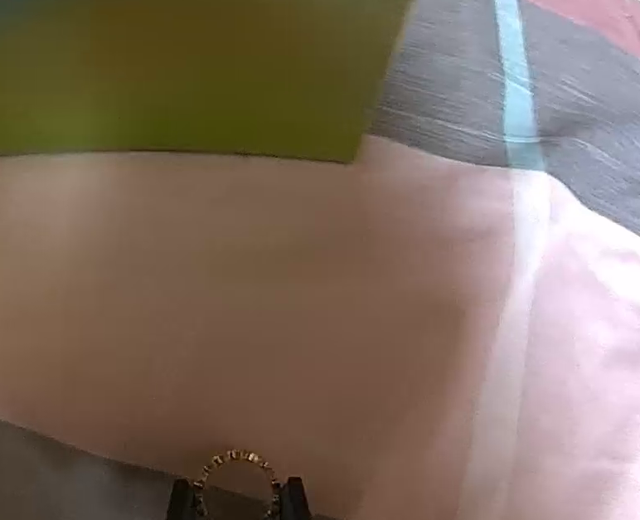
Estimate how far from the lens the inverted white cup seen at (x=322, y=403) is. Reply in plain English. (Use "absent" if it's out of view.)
absent
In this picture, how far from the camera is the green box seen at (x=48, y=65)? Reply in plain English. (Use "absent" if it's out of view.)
The depth at the green box seen at (x=48, y=65) is 0.122 m.
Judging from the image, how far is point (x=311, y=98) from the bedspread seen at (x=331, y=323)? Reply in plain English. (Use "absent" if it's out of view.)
The actual distance between point (x=311, y=98) and the bedspread seen at (x=331, y=323) is close to 0.066 m.
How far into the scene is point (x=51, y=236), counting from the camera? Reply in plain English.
Looking through the camera, point (x=51, y=236) is about 0.145 m away.
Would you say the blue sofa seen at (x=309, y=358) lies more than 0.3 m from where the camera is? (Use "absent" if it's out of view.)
absent
